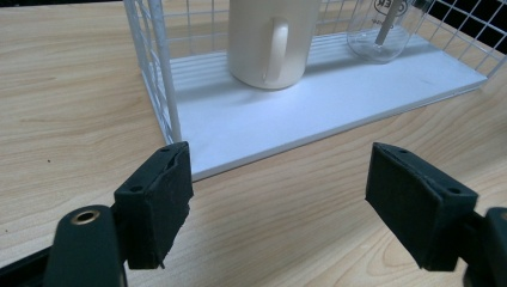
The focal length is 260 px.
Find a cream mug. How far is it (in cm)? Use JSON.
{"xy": [272, 24], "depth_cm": 20.7}
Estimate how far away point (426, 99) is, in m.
0.29
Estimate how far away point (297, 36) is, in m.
0.22
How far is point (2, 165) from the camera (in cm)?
19.5
